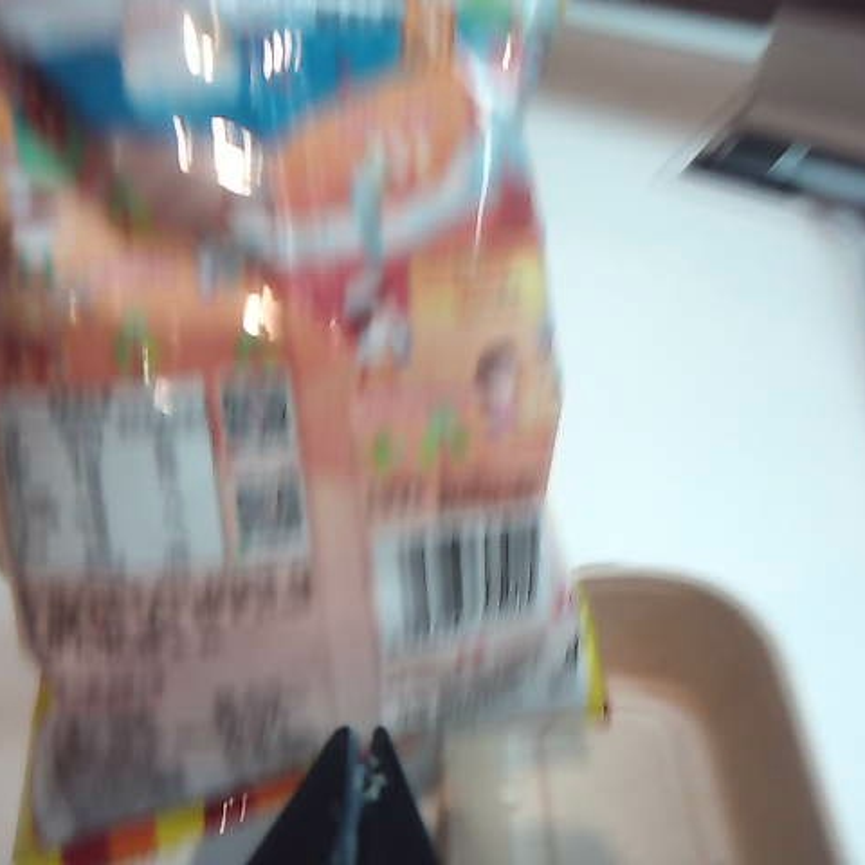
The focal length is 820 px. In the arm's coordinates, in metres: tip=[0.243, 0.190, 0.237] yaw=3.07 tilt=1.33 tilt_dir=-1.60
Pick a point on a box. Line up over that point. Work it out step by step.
Box: at (692, 719)
Going straight down, the gripper lands: below the image
Offset right in the image ≈ 0.064 m
Offset up in the image ≈ 0.091 m
Image right, in the arm's axes = (cos(yaw), sin(yaw)) = (cos(3.07), sin(3.07)) = (-0.997, 0.072)
Image up, in the arm's axes = (-sin(yaw), cos(yaw)) = (-0.072, -0.997)
Move = offset right * image right + offset up * image up = 0.064 * (-0.997, 0.072) + 0.091 * (-0.072, -0.997) = (-0.070, -0.086) m
Goal = tip + move = (0.243, 0.190) + (-0.070, -0.086) = (0.173, 0.104) m
Length of the move = sqrt((-0.070)^2 + (-0.086)^2) = 0.111 m
Lined up before the move (within 0.02 m)? 0.111 >= 0.02, so no
